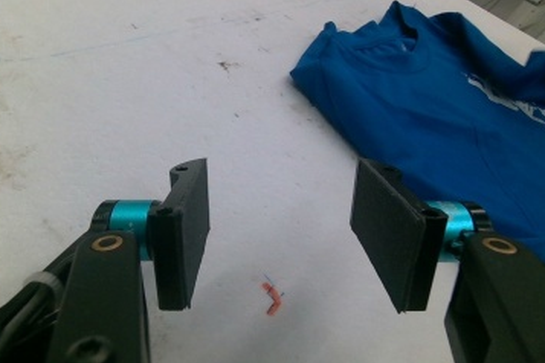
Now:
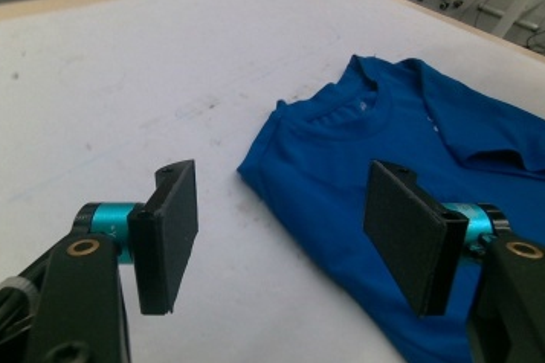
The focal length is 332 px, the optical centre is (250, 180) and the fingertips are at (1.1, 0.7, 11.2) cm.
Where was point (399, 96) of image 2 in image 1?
[435, 49]
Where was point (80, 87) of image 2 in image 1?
out of view
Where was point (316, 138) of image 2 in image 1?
[363, 64]
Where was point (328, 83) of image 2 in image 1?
[371, 20]
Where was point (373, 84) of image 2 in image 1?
[412, 32]
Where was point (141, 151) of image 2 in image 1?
[189, 41]
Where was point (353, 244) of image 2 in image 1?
[412, 150]
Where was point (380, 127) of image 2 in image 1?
[421, 68]
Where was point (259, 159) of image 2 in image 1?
[309, 70]
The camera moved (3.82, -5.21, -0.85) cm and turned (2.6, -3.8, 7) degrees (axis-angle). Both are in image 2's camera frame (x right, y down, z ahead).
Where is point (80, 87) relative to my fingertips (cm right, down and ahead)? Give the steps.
In image 1: out of view, so can't triangulate
Depth by eye ≈ 25.2 cm
Right of the camera ≈ -13.1 cm
Down from the camera ≈ -7.1 cm
Offset = (right, down, depth) - fingertips = (-13.1, -7.1, 25.2) - (1.1, 0.7, 11.2) = (-14.2, -7.8, 14.0) cm
Between the fingers? no
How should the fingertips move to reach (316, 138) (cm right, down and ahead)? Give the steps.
In image 1: (363, 64)
Lens distortion: small
Corrected for the turn = (363, 64) rotated by (-2.6, 3.8, -7) degrees = (372, 64)
Disparity in y = 64 - 138 = -74 px
Pixels from centre = 64 - 180 = -116 px
Depth = (focal length * move down - pixels from centre * move ahead) / disparity = (332 * (-5.21) - (-116) * (-0.85)) / (-74) = (-1729.72 - 98.6) / (-74) = -1828.32 / (-74) = 24.7 cm
Right of the camera = (x - centre x) * depth / focal length = (316 - 250) * 24.7 / 332 = 4.9 cm
Down from the camera = (y - centre y) * depth / focal length = (138 - 180) * 24.7 / 332 = -3.1 cm
Offset = (right, down, depth) - fingertips = (4.9, -3.1, 24.7) - (1.1, 0.7, 11.2) = (3.8, -3.8, 13.5) cm
Between the fingers? no
